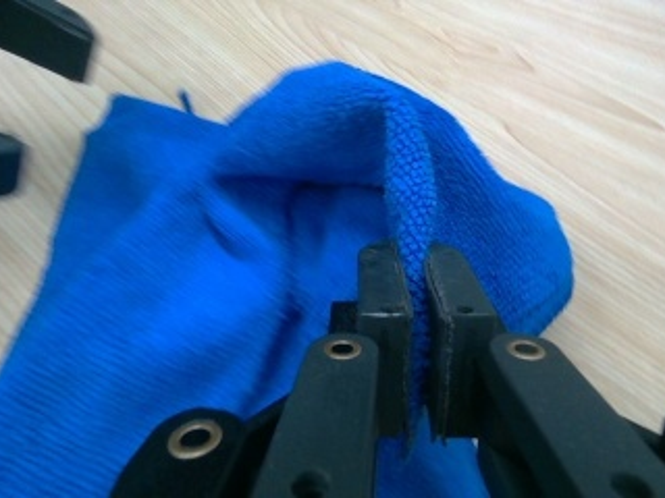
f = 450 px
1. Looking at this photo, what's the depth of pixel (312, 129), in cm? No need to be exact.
About 12 cm
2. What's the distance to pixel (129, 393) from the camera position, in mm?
About 106 mm
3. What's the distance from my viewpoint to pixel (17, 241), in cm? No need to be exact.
About 19 cm
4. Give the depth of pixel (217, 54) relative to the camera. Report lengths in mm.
About 266 mm
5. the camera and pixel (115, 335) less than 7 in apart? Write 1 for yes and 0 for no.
1
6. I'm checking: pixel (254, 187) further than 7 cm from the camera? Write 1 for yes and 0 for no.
1
